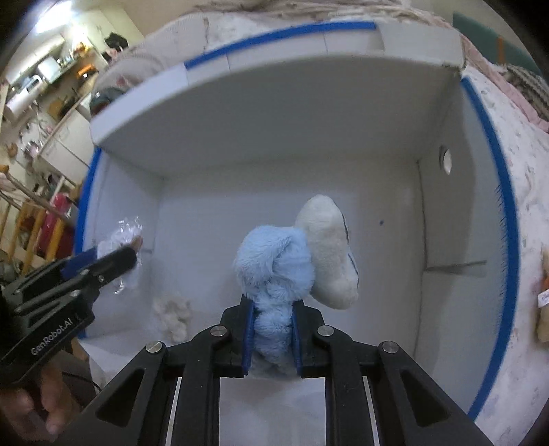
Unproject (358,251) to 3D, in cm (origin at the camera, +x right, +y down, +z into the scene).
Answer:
(7.5, 1.2, 17.5)

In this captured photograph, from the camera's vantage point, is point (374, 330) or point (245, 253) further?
point (374, 330)

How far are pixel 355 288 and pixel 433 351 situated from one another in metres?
0.10

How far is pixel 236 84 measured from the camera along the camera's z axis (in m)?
0.11

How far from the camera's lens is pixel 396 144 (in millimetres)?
150

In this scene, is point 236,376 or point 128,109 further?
point 128,109

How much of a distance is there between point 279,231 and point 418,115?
134 mm

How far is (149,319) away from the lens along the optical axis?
243 millimetres

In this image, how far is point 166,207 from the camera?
0.26m

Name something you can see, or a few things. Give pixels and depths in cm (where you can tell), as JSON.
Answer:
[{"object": "box", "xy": [501, 205]}, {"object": "bag", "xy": [122, 236], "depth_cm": 14.0}]

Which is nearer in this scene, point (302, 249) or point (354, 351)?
point (354, 351)

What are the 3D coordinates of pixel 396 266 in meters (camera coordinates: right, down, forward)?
(0.109, 0.025, 0.162)

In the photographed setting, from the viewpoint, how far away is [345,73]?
9.1 centimetres

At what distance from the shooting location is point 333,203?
0.10 meters

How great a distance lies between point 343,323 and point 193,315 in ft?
0.53

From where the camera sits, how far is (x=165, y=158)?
0.21m

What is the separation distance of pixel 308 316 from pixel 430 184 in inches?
6.19

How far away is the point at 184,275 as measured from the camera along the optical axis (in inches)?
9.13
